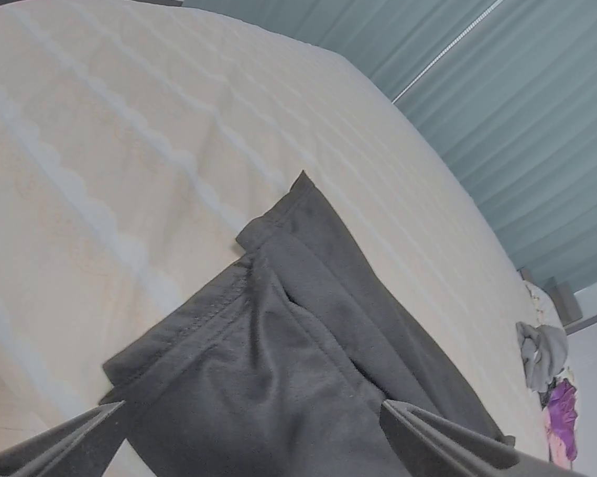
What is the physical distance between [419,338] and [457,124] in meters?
1.50

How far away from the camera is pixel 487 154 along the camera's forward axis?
1.33 m

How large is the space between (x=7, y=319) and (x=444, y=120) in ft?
5.66

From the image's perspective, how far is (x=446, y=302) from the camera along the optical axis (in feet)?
1.19

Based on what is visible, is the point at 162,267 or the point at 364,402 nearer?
the point at 162,267

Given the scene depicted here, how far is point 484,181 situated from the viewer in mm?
1400

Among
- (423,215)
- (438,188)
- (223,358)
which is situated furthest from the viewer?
(438,188)

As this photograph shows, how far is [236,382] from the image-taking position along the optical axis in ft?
0.40

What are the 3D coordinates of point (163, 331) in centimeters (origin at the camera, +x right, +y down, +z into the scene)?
(-6.5, 4.4, 11.5)

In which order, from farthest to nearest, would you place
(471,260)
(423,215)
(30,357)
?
(471,260)
(423,215)
(30,357)

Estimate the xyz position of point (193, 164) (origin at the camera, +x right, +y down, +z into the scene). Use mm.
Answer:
(-77, -57, 193)

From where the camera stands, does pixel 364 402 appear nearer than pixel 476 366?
Yes

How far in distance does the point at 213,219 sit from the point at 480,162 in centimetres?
164.3

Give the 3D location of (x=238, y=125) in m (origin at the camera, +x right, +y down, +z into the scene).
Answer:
(-0.057, -0.115, 0.263)

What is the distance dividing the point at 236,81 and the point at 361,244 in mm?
256

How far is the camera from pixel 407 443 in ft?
0.23

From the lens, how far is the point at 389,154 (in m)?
0.56

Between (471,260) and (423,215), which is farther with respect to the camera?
(471,260)

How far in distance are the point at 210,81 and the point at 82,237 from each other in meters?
0.25

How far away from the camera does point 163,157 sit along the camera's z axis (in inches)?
7.02

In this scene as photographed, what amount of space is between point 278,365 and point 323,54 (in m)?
1.04

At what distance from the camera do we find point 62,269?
10.1cm

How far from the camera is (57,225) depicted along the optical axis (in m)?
0.11
